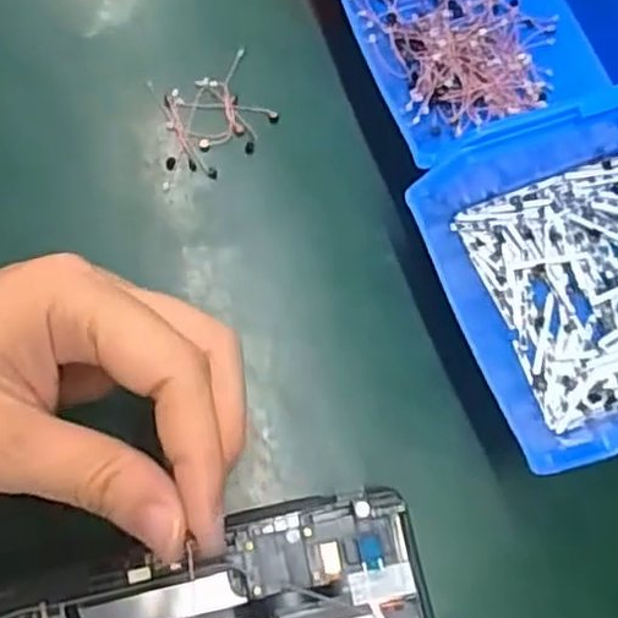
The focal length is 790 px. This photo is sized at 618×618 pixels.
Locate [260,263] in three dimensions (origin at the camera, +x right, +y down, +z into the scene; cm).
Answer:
(-2.2, -2.1, 34.7)

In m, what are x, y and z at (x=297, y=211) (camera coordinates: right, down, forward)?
(-0.005, -0.045, 0.353)

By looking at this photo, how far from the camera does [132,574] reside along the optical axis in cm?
28.3

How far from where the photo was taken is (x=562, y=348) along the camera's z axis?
34.7 centimetres

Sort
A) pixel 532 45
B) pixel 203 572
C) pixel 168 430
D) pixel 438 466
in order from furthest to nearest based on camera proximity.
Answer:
1. pixel 532 45
2. pixel 438 466
3. pixel 203 572
4. pixel 168 430

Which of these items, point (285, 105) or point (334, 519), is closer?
point (334, 519)

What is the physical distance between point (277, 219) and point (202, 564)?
14.6 centimetres

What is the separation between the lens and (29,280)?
0.735 feet

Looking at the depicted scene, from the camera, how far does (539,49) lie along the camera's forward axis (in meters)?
0.378

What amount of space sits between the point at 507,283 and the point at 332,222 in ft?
0.270

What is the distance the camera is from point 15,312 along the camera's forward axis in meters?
0.218

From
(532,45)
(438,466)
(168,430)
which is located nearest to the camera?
(168,430)

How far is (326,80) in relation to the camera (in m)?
0.371

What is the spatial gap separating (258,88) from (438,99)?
0.086 m

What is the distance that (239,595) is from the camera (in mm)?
286

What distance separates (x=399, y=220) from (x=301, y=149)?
2.21 inches

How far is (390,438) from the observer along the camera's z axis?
33.7cm

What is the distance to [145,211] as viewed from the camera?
347mm

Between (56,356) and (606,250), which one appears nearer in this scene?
(56,356)

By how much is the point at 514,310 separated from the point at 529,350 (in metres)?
0.018

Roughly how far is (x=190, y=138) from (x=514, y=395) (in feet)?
0.599

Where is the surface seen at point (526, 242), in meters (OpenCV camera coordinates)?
(0.098, -0.031, 0.356)
